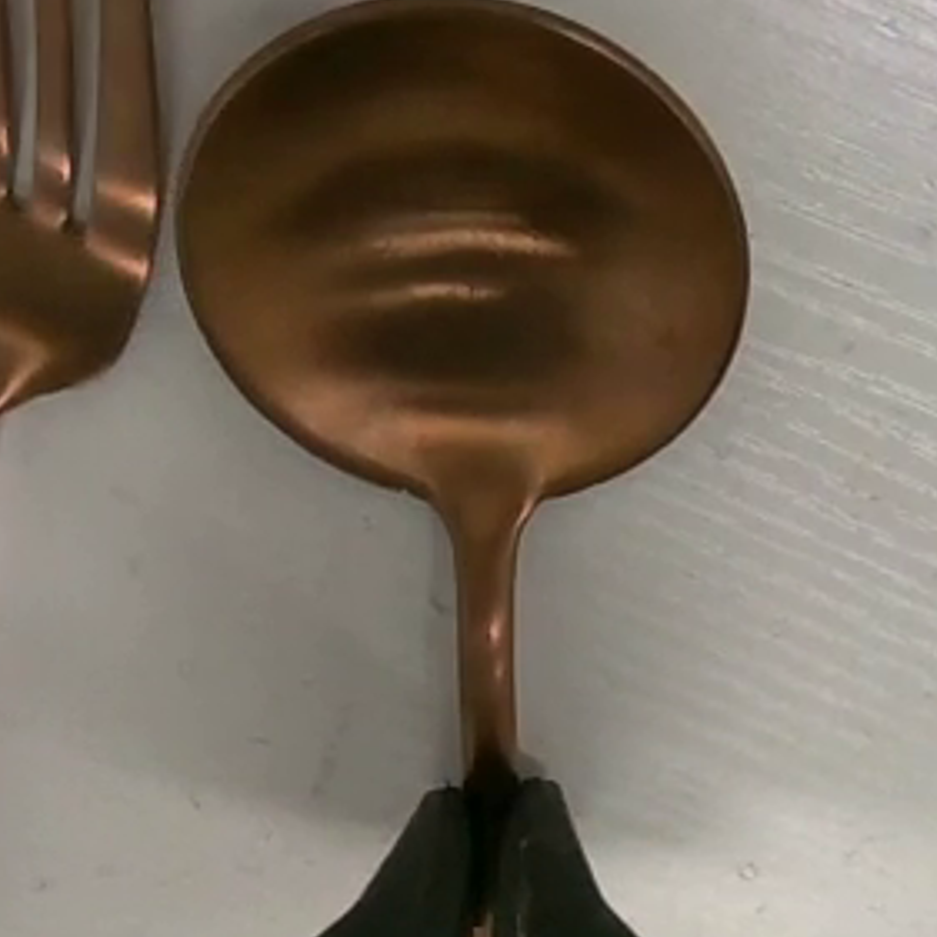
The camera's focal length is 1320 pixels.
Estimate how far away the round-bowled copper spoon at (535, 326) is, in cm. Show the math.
Actual span ≈ 4.5 cm
Edge pixels: (320, 454), (739, 207)
Span in pixels = √((739 − 320)² + (454 − 207)²) = 486 px
Depth = focal length × actual span ÷ span in pixels = 1320 × 4.5 ÷ 486 = 12.2 cm
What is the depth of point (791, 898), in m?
0.153
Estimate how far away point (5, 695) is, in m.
0.150
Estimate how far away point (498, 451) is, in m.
0.124
